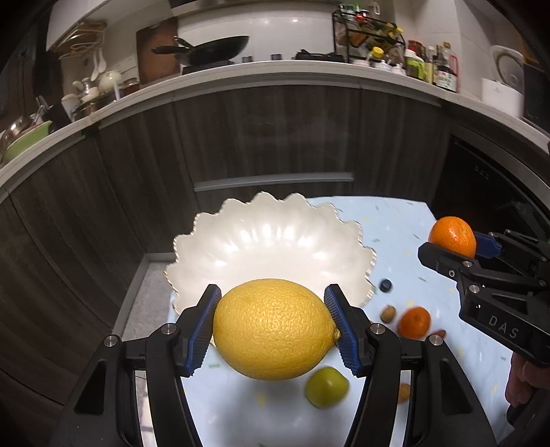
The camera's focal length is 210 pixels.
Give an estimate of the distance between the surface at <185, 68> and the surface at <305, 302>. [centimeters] 93.2 cm.
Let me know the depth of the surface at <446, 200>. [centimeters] 63.5 cm.
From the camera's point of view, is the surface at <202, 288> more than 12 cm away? Yes.
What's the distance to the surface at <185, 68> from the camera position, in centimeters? 59.8 cm.
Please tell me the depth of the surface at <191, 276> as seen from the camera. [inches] 11.1 in.
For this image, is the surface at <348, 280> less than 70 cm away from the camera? Yes.
